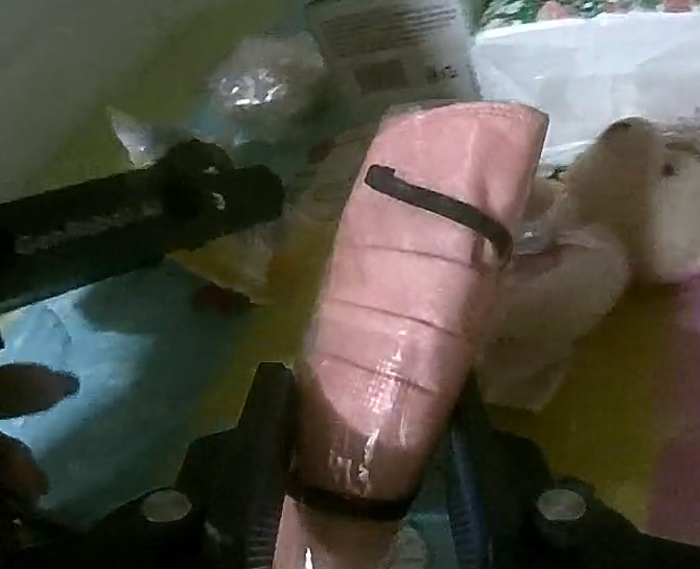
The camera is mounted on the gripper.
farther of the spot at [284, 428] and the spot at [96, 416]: the spot at [96, 416]
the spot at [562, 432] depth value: 142 mm
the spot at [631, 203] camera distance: 144 mm
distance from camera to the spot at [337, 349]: 109 mm
